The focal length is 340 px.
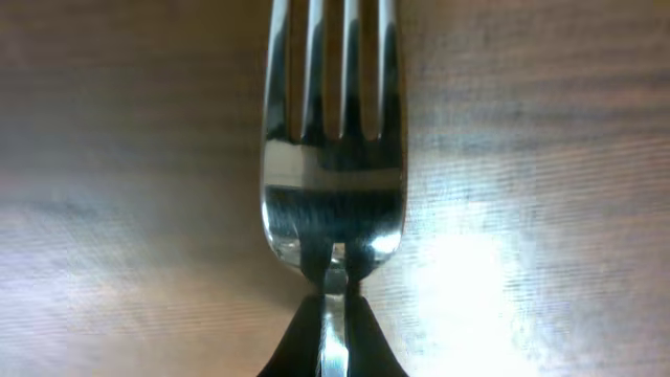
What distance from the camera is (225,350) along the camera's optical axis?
0.362ft

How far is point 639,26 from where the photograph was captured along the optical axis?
0.067 meters

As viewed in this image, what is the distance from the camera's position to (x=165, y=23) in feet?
0.228

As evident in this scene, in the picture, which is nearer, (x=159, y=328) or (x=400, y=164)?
(x=400, y=164)

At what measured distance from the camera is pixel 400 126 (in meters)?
0.072

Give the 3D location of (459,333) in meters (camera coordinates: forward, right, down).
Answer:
(0.103, 0.039, 0.045)

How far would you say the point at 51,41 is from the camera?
0.072m

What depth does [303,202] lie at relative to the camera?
7.5 centimetres

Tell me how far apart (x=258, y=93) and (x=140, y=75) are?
0.026 m

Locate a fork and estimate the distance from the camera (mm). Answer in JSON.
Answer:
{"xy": [333, 157], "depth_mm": 72}

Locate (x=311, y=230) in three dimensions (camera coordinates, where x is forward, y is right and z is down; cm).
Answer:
(7.6, -0.5, 1.0)

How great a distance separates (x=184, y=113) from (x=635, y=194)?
10.9 centimetres

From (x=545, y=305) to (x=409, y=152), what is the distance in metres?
0.063

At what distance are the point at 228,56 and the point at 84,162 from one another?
0.047 metres

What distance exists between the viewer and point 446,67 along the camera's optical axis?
7.1 cm

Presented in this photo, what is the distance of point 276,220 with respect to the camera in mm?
77

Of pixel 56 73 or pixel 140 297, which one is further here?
pixel 140 297
